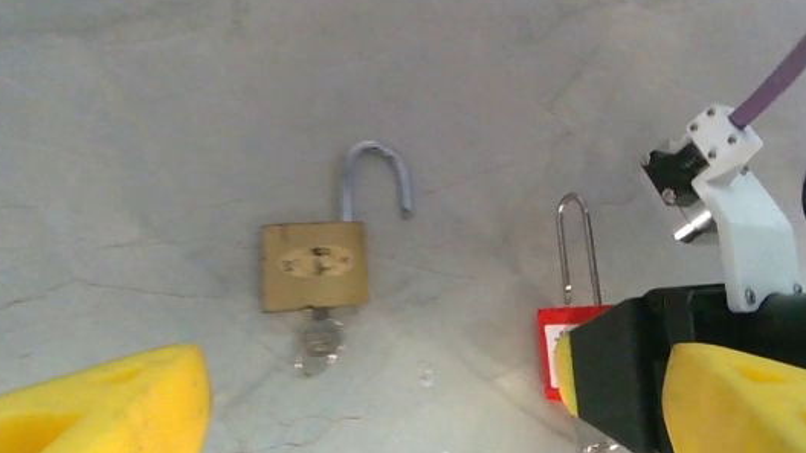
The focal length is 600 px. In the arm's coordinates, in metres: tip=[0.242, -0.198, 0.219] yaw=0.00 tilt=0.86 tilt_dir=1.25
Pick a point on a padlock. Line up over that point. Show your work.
Padlock: at (313, 263)
Going straight down, the gripper lands at: (280, 371)
Error right in the picture ≈ 0.008 m
Error up in the picture ≈ 0.046 m
Picture right, in the arm's axes = (cos(yaw), sin(yaw)) = (cos(0.00), sin(0.00)) = (1.000, 0.000)
Picture up, in the arm's axes = (-sin(yaw), cos(yaw)) = (0.000, 1.000)
Move = error right * picture right + error up * picture up = 0.008 * (1.000, 0.000) + 0.046 * (0.000, 1.000) = (0.008, 0.046) m
Target = tip + move = (0.242, -0.198) + (0.008, 0.046) = (0.250, -0.152) m
Distance to move = sqrt(0.008^2 + 0.046^2) = 0.047 m
Already lined up (within 0.02 m)? 0.047 >= 0.02, so no
